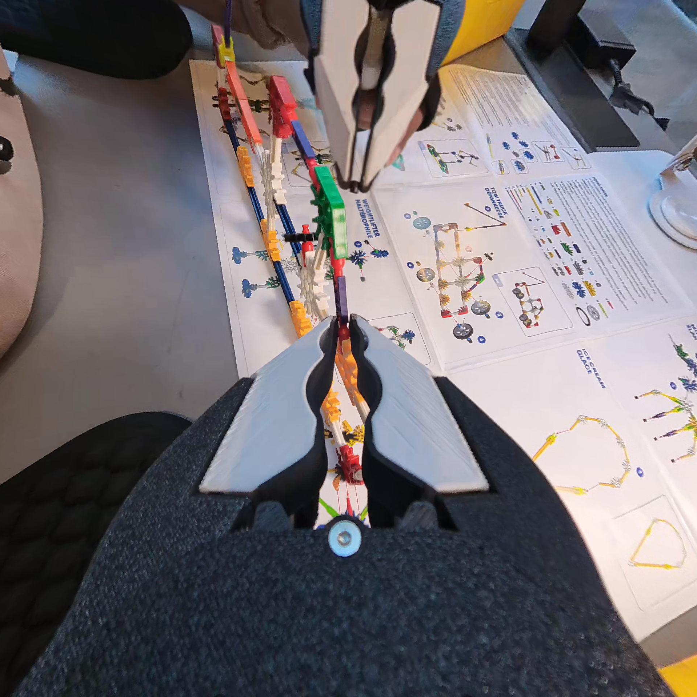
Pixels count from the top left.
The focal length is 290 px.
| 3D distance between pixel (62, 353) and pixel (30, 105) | 24 centimeters |
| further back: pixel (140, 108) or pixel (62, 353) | Pixel (140, 108) |
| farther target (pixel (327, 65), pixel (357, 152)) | Pixel (357, 152) |
